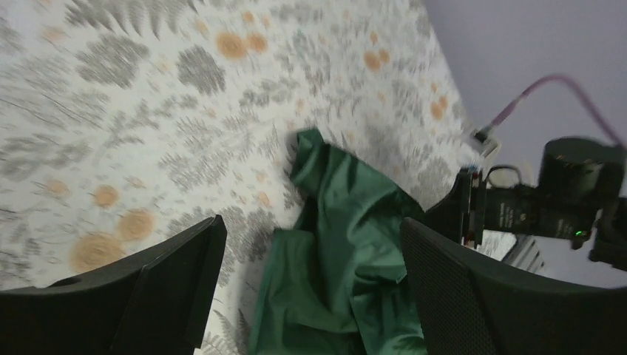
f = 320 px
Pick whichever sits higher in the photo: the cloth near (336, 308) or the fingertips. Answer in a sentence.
In the photo, the fingertips appear higher than the cloth near (336, 308).
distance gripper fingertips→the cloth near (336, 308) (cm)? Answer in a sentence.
Right now, the cloth near (336, 308) is 27.4 centimetres from the gripper tips.
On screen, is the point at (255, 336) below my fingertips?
Yes.
